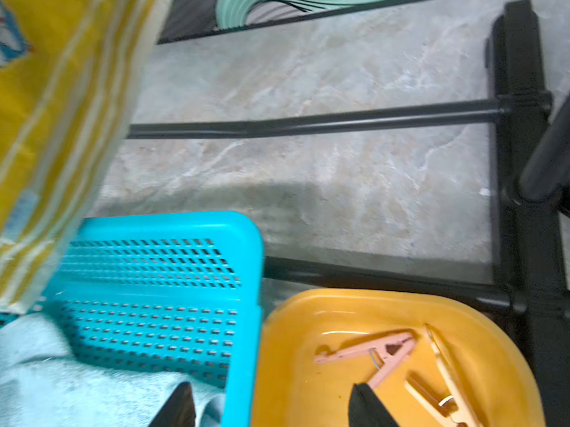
If I crop the image to keep only what lies left of the gripper, will the pink clothespin @ x=395, y=357 still be in the crop?
(A) no
(B) yes
Answer:
A
If the robot turned its wrist camera as little as possible so that the pink clothespin @ x=395, y=357 just slipped out of view, would it turn left or right?
(A) left
(B) right
Answer:
A
When the cream clothespin @ x=447, y=407 is dragged toward the photo's centre, which side of it trails, left or right?
(A) right
(B) left
Answer:
A
